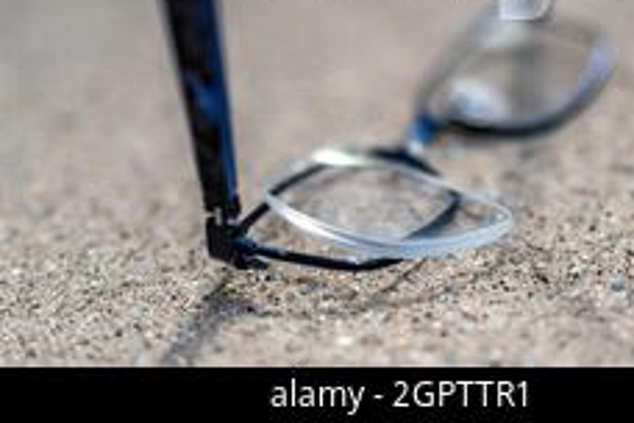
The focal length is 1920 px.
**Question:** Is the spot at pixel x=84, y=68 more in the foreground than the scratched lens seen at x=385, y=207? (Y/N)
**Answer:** N

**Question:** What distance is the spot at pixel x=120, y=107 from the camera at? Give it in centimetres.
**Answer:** Relative to the camera, the spot at pixel x=120, y=107 sits at a depth of 41.8 centimetres.

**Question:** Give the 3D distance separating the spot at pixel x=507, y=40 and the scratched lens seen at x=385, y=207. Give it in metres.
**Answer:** The distance separating the spot at pixel x=507, y=40 and the scratched lens seen at x=385, y=207 is roughly 0.075 metres.

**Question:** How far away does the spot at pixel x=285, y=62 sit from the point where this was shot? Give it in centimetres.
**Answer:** From where the picture was taken, the spot at pixel x=285, y=62 is about 43.4 centimetres away.

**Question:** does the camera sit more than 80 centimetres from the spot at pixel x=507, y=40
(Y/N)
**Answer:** N

